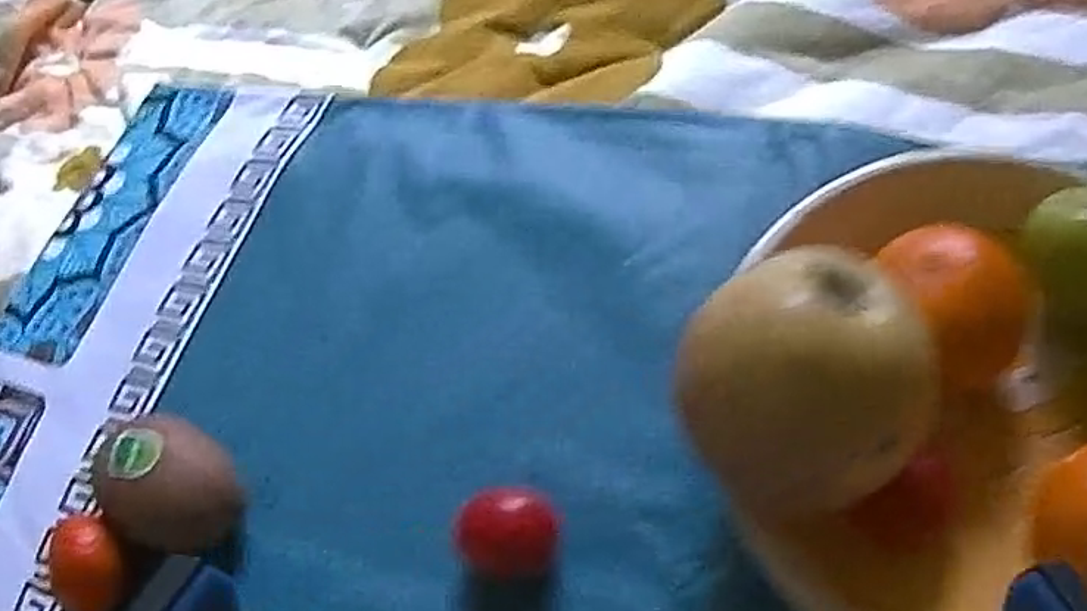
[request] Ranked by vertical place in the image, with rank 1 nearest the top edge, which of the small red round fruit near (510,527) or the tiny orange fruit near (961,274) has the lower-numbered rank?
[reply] The tiny orange fruit.
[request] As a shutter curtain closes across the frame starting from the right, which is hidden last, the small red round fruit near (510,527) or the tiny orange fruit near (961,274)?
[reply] The small red round fruit.
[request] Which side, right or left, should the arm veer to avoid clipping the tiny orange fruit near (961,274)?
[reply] Left.
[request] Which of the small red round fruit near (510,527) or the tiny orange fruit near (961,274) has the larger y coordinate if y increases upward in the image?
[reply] The tiny orange fruit.
